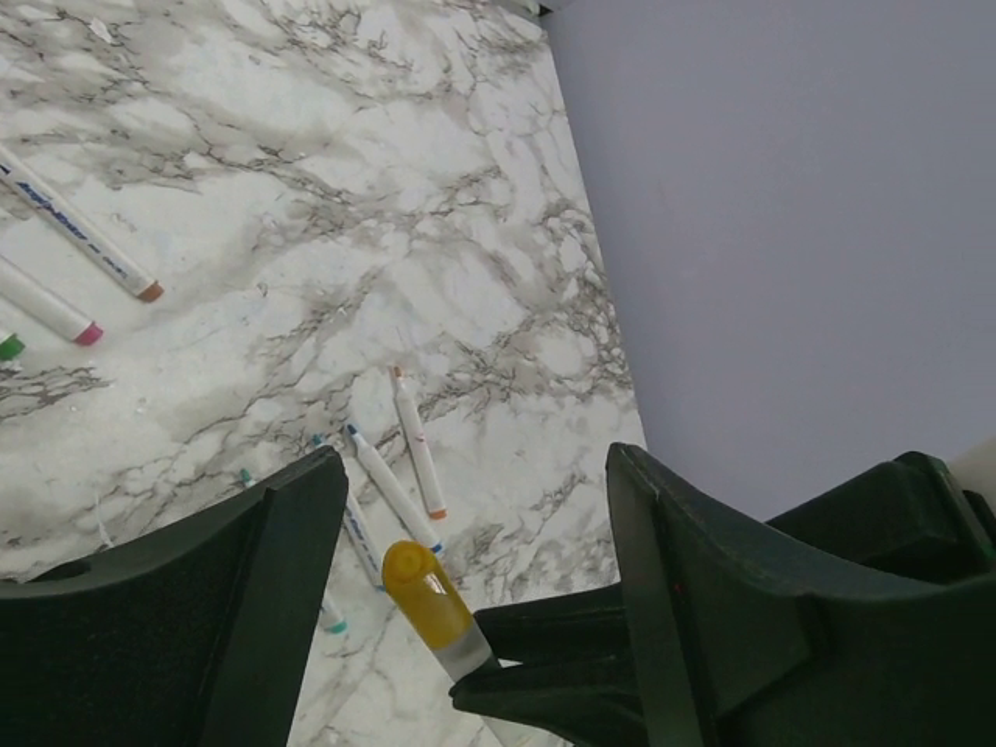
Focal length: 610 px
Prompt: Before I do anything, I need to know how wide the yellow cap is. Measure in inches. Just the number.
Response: 0.5

